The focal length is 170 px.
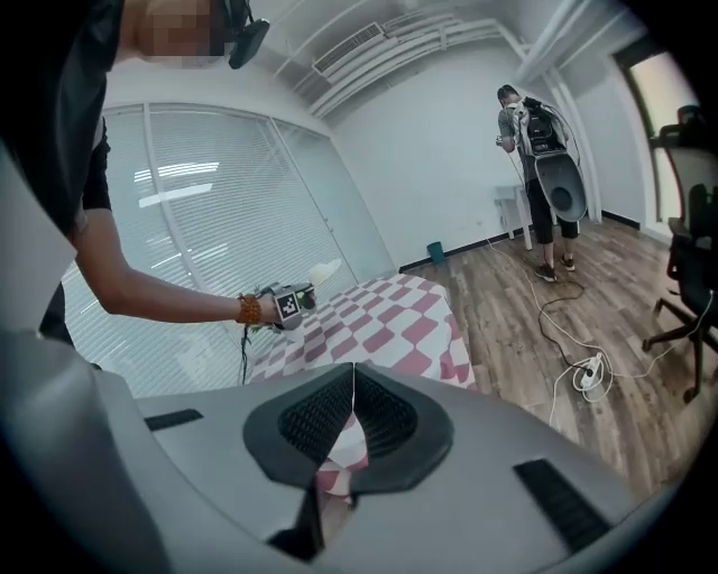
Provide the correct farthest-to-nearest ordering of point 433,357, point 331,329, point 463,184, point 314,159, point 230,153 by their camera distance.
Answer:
point 463,184 → point 314,159 → point 230,153 → point 331,329 → point 433,357

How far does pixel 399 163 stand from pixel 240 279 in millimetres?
2247

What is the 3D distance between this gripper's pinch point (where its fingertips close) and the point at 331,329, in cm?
54.6

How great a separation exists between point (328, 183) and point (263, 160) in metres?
0.734

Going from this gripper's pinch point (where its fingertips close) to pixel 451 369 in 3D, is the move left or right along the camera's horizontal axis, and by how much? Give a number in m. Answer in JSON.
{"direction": "right", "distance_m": 0.208}

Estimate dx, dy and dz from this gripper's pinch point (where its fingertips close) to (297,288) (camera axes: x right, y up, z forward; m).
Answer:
(-0.151, 0.039, 0.326)

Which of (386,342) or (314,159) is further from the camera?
(314,159)

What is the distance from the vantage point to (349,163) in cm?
206.8

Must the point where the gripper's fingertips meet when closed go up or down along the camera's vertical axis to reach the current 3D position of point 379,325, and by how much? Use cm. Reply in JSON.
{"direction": "down", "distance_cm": 7.5}

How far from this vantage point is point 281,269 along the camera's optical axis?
96.8 centimetres

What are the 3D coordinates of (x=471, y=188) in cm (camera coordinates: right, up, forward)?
(146.3, 121.6, 178.5)

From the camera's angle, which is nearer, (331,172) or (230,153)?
(230,153)

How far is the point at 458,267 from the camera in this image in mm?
1902

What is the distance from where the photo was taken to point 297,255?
3.601 ft

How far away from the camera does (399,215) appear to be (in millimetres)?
2223

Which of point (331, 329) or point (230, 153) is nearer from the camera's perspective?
point (331, 329)

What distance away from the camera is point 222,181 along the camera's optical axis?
741 mm

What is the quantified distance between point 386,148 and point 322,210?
139.5 cm

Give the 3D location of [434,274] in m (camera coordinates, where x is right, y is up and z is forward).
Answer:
(0.972, 0.117, 2.046)

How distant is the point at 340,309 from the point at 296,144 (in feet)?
5.524

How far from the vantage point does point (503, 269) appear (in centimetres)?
141.2

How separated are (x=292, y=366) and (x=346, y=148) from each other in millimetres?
2610

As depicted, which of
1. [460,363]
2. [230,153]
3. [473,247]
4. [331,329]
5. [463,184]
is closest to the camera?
[460,363]

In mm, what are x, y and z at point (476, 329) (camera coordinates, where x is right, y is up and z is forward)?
(839, -325, 1046)

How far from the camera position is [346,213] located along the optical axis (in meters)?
1.733

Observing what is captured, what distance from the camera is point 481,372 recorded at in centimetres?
77.2

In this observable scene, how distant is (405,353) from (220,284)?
2.689ft
